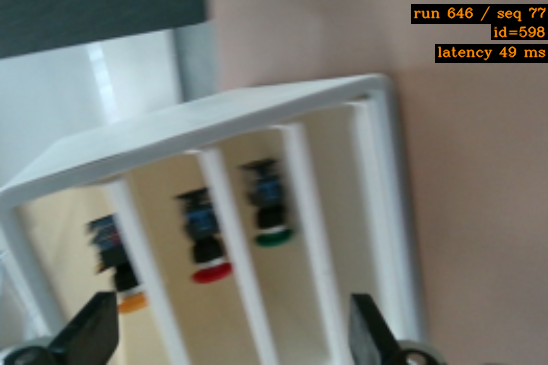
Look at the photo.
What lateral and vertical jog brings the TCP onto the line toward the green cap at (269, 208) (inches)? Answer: Right 0.8 inches, up 0.2 inches
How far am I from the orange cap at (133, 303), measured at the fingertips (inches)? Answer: Roughly 6.9 inches
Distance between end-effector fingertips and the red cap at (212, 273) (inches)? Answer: Roughly 6.8 inches
